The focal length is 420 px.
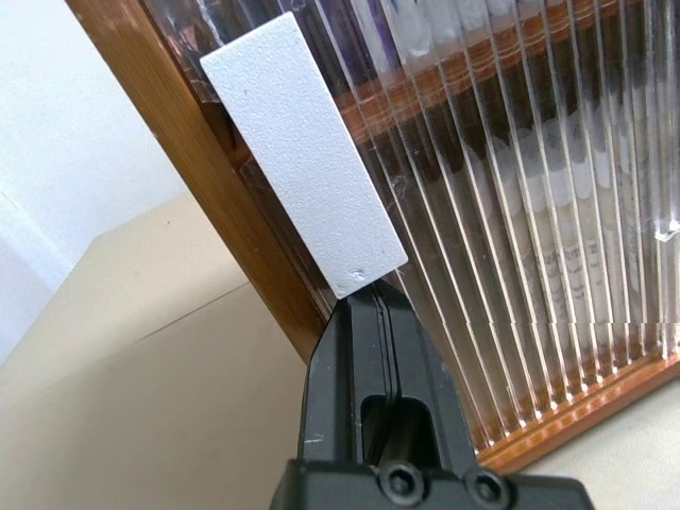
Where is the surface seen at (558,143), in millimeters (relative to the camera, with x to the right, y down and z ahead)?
(60, -31, 115)

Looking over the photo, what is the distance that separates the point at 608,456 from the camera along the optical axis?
0.14 metres

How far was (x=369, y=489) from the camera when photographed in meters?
0.06

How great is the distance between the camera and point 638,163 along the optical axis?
123mm

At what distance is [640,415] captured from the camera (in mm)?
149

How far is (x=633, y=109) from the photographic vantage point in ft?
0.38

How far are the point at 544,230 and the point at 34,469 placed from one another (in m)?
0.34

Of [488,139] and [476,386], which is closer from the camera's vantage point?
[488,139]

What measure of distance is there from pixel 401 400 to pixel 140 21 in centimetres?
8.3

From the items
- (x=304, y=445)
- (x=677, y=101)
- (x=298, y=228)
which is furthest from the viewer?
(x=677, y=101)

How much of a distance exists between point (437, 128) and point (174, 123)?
6.2cm

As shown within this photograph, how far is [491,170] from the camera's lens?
11.4 centimetres

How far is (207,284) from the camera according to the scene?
38.9 cm

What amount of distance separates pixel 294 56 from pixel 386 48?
0.088 feet

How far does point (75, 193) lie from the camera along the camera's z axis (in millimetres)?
610

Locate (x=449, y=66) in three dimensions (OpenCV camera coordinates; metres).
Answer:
(0.026, -0.046, 0.099)

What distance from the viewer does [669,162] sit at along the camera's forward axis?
0.12m

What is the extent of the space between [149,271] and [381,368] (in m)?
0.46

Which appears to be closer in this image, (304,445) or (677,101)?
(304,445)

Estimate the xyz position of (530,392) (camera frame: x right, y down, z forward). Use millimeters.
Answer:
(70, 50, 153)

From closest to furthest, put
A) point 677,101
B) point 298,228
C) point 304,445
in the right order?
point 304,445, point 298,228, point 677,101

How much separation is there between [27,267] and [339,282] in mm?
721

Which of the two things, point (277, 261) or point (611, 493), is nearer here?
point (277, 261)
